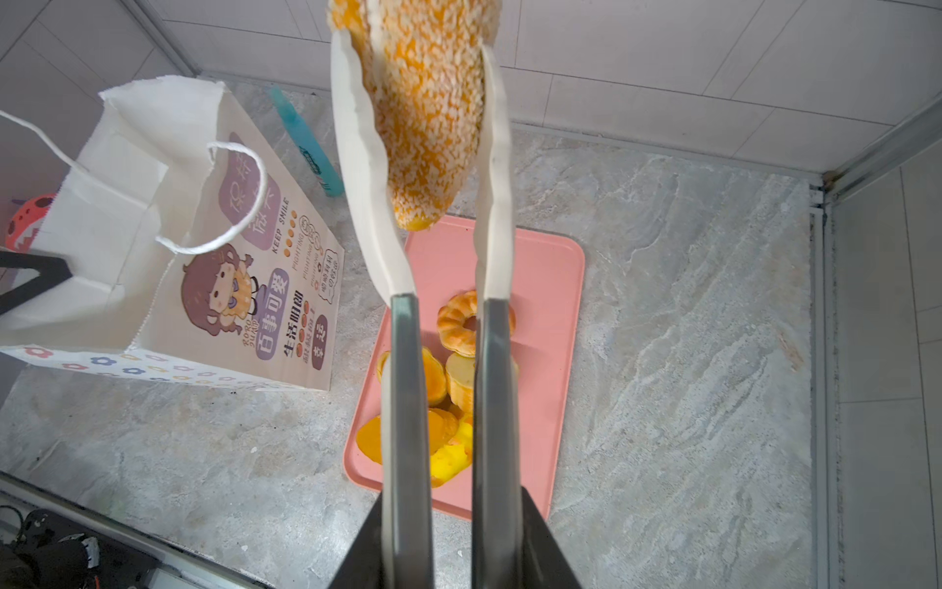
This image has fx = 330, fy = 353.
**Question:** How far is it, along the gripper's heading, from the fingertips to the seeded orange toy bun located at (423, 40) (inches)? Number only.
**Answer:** 2.5

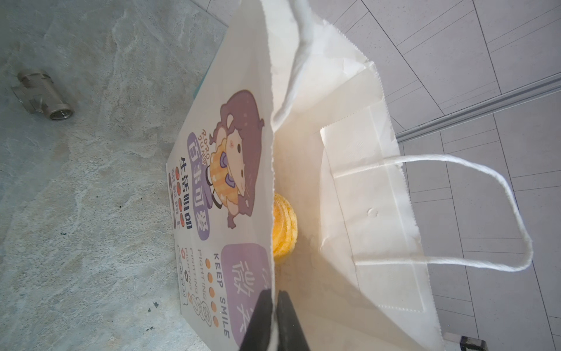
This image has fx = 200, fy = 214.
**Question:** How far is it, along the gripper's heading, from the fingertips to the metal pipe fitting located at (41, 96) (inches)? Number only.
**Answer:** 7.0

